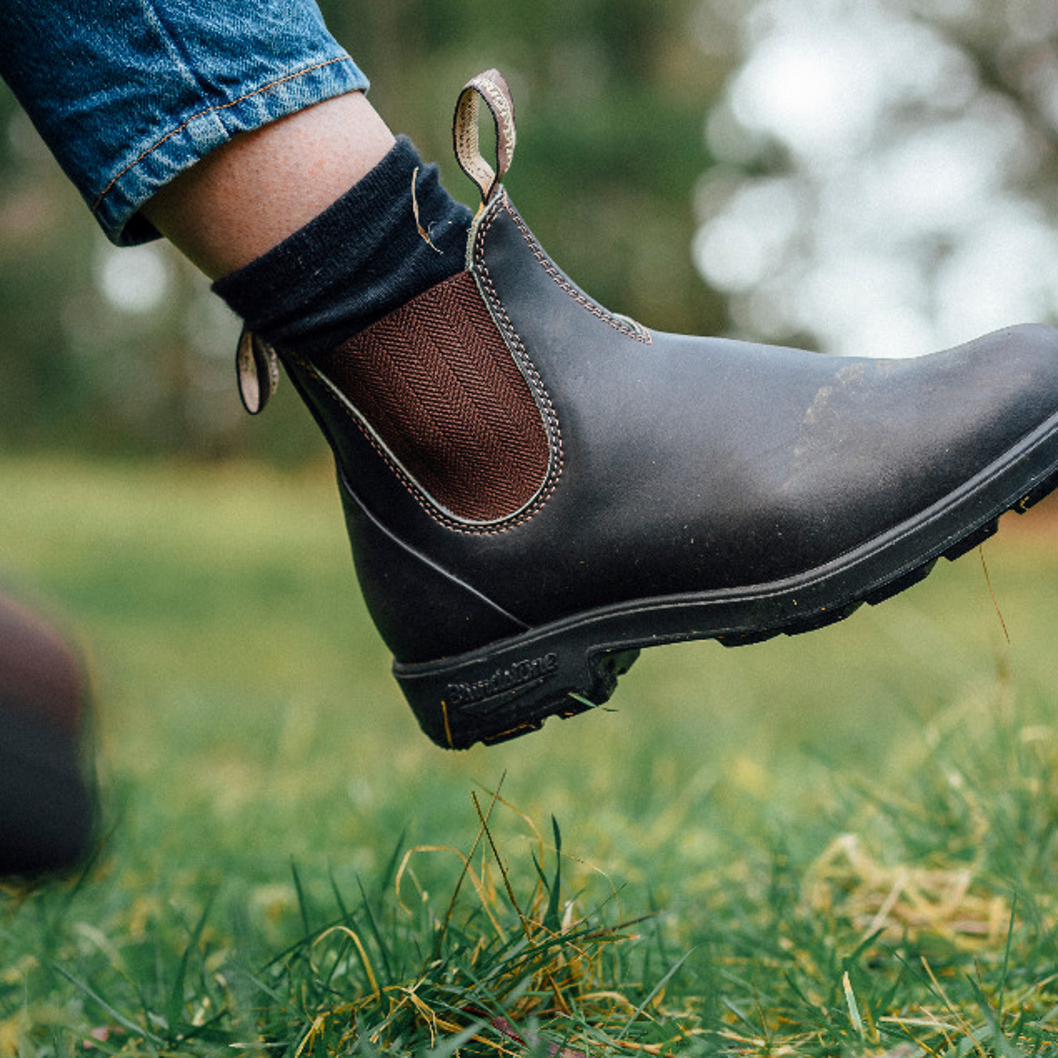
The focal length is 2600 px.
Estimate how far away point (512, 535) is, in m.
0.974
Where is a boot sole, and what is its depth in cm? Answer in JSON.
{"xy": [740, 613], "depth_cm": 93.7}
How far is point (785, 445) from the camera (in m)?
0.948
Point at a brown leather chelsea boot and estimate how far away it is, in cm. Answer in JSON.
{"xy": [647, 469], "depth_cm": 95.5}
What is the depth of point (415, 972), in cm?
91.3
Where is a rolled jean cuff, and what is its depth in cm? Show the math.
Pixel: (214, 137)
Opposite edges: (94, 212), (347, 55)
Span in the image = √((347 - 94)² + (212 - 55)²) = 298 px
Real span ≈ 10.6 cm
Depth = focal length · real span / span in the image = 2600 · 10.6 / 298 = 92.5 cm
